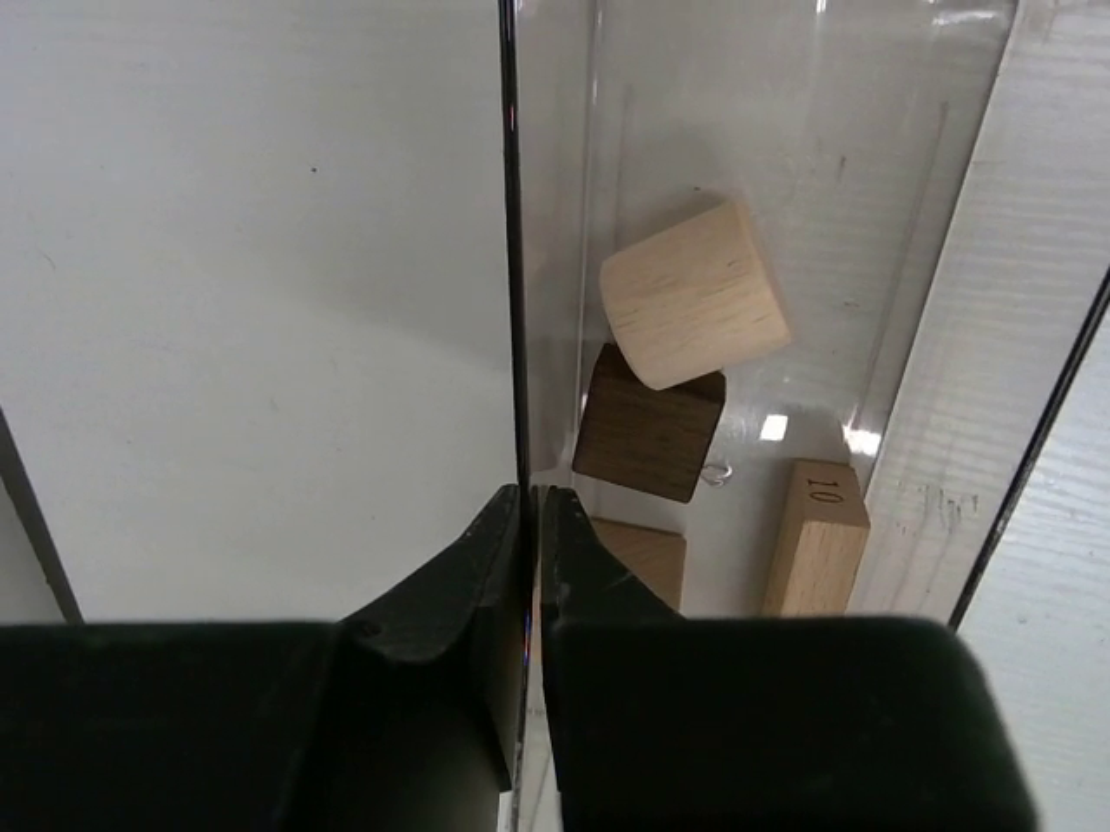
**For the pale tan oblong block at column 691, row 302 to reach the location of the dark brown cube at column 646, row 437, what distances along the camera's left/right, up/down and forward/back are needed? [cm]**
left by 0.6 cm / down by 2.6 cm / forward by 2.0 cm

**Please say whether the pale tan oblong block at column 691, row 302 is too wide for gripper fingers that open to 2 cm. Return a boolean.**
true

